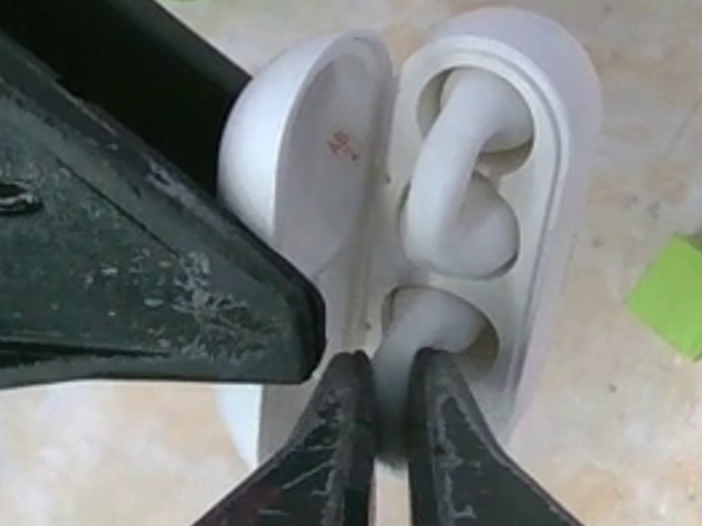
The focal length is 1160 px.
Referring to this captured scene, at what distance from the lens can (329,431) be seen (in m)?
0.11

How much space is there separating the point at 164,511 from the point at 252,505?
0.33 m

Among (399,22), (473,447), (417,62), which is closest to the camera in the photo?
(473,447)

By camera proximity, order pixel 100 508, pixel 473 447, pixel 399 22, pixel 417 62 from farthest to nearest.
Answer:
1. pixel 100 508
2. pixel 399 22
3. pixel 417 62
4. pixel 473 447

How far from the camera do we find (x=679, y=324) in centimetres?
30.5

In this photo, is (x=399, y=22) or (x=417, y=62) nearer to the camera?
(x=417, y=62)

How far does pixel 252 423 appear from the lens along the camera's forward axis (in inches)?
5.71

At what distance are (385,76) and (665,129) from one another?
216 millimetres

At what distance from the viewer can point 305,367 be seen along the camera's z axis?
0.439ft

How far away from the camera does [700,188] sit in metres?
0.33

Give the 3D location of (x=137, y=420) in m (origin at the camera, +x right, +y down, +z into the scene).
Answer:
(-0.075, 0.056, 0.422)

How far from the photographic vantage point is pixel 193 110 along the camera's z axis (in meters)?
0.15

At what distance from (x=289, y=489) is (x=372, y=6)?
11.79 inches

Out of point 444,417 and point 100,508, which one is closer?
point 444,417

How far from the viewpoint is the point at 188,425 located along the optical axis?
41.2 centimetres

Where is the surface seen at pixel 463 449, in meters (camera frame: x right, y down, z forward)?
(0.011, 0.017, 0.107)

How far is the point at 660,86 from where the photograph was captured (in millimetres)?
333

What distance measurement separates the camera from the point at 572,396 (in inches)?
13.60

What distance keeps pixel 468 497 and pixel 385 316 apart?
0.05 meters

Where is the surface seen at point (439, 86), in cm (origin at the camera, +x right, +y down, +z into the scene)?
(1.0, -2.0, 13.3)

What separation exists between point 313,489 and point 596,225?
0.847 ft

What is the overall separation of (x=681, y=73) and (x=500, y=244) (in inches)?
8.41
